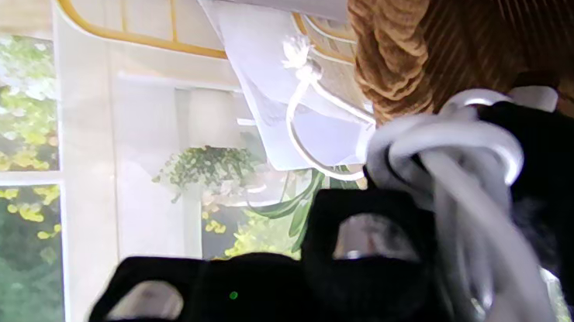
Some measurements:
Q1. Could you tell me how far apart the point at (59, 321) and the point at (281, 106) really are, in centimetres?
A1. 33.6 cm

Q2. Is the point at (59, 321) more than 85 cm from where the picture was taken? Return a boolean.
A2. false

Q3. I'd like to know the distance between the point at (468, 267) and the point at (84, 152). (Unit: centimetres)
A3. 41.0 cm

